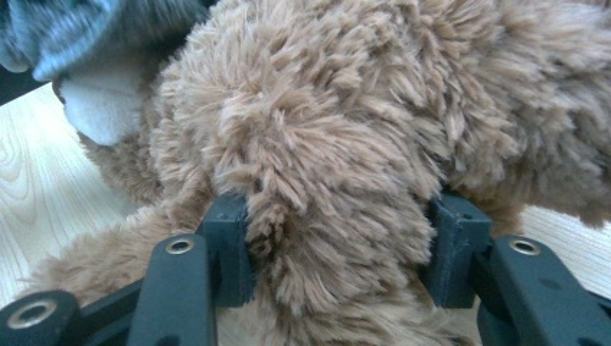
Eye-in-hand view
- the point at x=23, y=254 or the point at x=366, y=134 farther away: the point at x=23, y=254
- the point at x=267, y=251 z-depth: 7.2 cm
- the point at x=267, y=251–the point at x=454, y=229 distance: 4.1 cm
